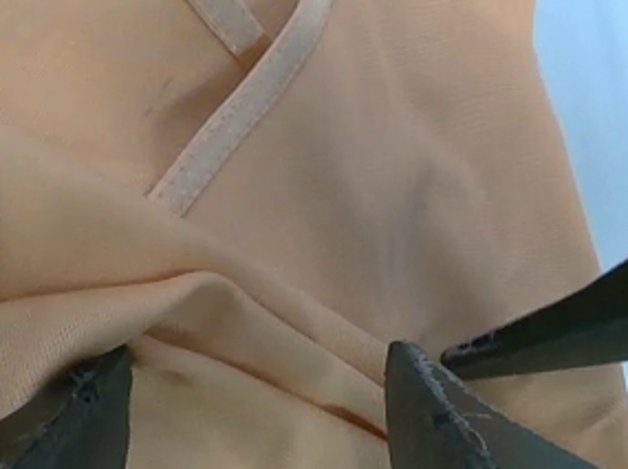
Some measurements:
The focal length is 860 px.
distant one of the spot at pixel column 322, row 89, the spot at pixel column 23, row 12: The spot at pixel column 322, row 89
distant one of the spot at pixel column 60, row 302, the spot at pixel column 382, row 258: The spot at pixel column 382, row 258
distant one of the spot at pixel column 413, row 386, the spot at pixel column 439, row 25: The spot at pixel column 439, row 25
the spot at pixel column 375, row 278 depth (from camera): 205 mm
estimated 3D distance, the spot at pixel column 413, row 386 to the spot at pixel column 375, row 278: 81 mm
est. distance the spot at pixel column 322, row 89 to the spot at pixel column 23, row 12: 74 mm
